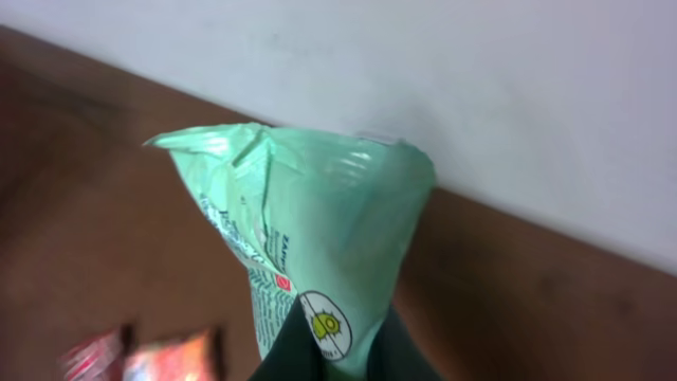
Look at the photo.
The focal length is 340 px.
**Question:** Find the depth of pixel (593,259).
A) 10.2 in
B) 17.8 in
C) 5.9 in
**Answer:** B) 17.8 in

**Question:** How much distance separates the camera from pixel (130,186)?
A) 17.8 in
B) 30.2 in
C) 10.5 in
D) 6.2 in
**Answer:** A) 17.8 in

**Question:** How far away does pixel (32,173) sit from the point where this was shot?
A) 5.7 in
B) 10.1 in
C) 17.8 in
**Answer:** C) 17.8 in

**Question:** what's the real distance pixel (221,41) to pixel (130,186)
A) 8.9 in
B) 15.0 in
C) 25.2 in
D) 5.3 in
**Answer:** A) 8.9 in

**Question:** distance camera pixel (234,272)
A) 3.5 in
B) 1.7 in
C) 15.8 in
D) 7.5 in
**Answer:** C) 15.8 in

**Question:** Estimate the camera's range to pixel (221,41).
A) 17.5 in
B) 27.3 in
**Answer:** A) 17.5 in

**Question:** Tell me the distance from the camera to pixel (195,46).
A) 18.5 in
B) 10.4 in
**Answer:** A) 18.5 in

